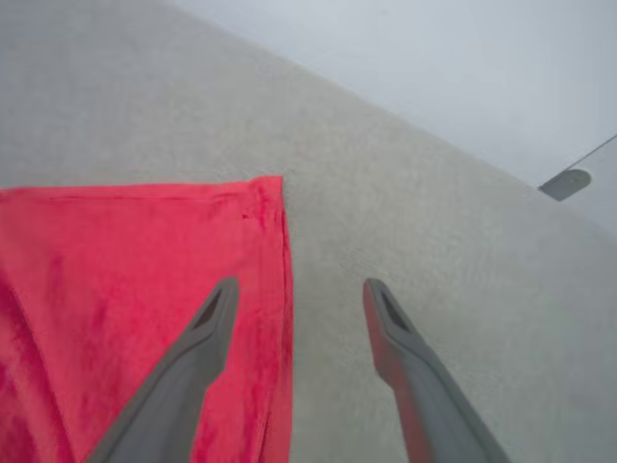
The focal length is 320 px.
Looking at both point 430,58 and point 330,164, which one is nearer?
point 330,164

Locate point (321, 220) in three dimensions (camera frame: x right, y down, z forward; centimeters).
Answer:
(1.0, -0.9, 26.4)

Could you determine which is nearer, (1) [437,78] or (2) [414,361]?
(2) [414,361]

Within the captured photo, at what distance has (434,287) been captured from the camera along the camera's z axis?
26.4 cm

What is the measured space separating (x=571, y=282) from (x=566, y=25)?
0.249 meters

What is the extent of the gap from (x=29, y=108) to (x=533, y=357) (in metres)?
0.467

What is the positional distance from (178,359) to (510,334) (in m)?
0.280

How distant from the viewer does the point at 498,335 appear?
261mm

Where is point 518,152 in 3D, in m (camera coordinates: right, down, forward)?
(0.294, -0.111, 0.450)

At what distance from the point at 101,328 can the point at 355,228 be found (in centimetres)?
19.9

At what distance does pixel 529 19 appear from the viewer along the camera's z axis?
12.44 inches

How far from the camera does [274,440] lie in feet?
0.672

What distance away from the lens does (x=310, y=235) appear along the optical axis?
0.844ft

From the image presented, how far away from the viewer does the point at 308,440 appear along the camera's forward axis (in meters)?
0.210

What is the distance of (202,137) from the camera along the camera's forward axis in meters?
0.271

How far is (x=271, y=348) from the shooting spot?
220 millimetres

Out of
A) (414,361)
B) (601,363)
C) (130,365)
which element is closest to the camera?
(414,361)

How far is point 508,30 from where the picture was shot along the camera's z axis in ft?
1.086

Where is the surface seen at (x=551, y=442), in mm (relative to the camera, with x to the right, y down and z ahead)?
(186, 161, 240)

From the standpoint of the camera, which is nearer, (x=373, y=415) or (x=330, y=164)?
(x=373, y=415)

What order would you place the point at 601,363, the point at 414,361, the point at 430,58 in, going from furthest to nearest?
the point at 430,58
the point at 601,363
the point at 414,361

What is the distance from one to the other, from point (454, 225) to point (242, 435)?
240 mm

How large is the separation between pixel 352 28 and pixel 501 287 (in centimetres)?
34.7
